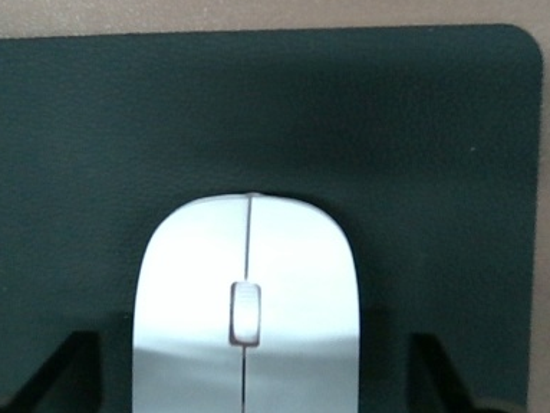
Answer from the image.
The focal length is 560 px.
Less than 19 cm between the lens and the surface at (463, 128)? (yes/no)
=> yes
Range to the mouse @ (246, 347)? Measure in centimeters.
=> 14.4 cm
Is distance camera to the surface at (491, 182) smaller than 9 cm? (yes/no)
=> no
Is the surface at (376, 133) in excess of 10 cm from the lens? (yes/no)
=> yes
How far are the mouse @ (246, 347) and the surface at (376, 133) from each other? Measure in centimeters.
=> 6.5 cm
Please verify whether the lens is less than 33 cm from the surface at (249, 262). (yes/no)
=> yes
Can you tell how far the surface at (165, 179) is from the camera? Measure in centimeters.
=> 15.5 cm
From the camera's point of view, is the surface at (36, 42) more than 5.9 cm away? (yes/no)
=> yes
